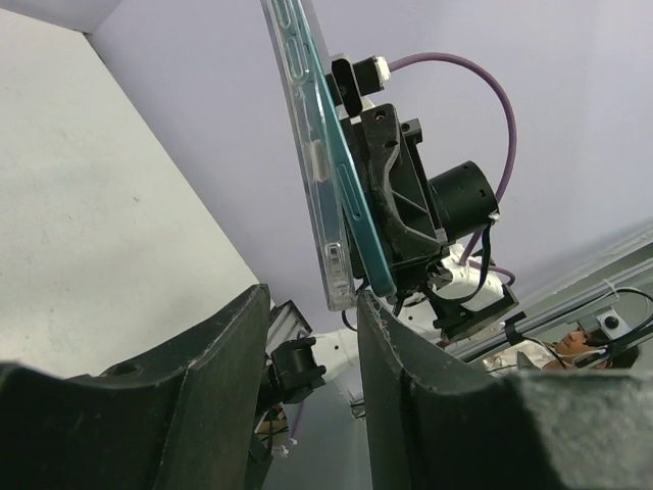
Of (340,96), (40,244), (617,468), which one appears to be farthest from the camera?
(40,244)

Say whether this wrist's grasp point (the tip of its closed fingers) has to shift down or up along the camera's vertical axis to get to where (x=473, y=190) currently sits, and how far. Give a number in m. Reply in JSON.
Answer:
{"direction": "up", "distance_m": 0.063}

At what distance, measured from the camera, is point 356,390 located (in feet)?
3.157

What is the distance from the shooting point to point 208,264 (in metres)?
0.768

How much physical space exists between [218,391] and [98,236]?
1.921ft

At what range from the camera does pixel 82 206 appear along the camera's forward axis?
58.0cm

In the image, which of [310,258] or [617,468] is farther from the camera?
[310,258]

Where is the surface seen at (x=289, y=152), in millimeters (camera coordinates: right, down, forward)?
(-74, -206, 851)

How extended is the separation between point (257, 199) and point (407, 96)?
1.249 ft

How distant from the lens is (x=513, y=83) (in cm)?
75.7

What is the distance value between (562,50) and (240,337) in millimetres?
872

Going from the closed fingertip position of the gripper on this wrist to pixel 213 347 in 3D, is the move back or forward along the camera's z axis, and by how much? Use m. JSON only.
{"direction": "back", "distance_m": 0.062}

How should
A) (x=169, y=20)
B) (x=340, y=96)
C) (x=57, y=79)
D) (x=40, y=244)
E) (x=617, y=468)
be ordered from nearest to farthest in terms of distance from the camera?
(x=617, y=468)
(x=340, y=96)
(x=40, y=244)
(x=57, y=79)
(x=169, y=20)

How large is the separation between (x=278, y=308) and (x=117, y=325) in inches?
16.98

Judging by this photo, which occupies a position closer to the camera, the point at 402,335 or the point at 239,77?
the point at 402,335

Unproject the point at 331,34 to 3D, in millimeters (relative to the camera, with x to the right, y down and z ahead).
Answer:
(13, -422, 782)

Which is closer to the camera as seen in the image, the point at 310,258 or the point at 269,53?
the point at 269,53

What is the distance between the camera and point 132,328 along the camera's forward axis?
1.786ft

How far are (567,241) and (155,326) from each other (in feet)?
2.626

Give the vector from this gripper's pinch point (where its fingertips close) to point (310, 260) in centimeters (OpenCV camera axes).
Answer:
(-2.6, 0.8, 75.9)

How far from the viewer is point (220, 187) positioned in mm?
902

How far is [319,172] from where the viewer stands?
125mm

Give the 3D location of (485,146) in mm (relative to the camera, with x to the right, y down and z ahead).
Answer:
(321, -206, 797)

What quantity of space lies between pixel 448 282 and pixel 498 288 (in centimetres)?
14.8

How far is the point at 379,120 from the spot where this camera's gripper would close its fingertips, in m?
0.142

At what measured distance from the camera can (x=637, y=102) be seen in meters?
0.738

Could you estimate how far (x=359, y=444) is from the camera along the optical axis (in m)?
0.884
